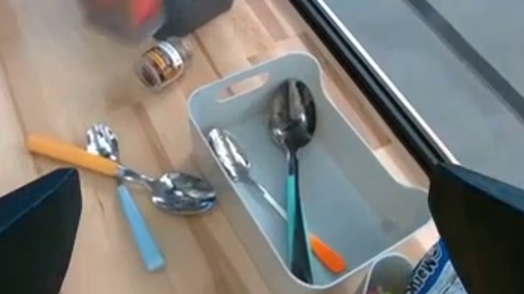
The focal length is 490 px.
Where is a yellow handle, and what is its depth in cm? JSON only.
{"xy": [42, 144], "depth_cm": 46.0}
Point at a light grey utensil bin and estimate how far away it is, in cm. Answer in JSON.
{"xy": [365, 211], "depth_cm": 45.5}
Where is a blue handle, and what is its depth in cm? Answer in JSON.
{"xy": [153, 257], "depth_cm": 40.3}
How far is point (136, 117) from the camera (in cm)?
50.1
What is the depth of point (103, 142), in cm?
46.3
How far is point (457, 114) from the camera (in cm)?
161.1
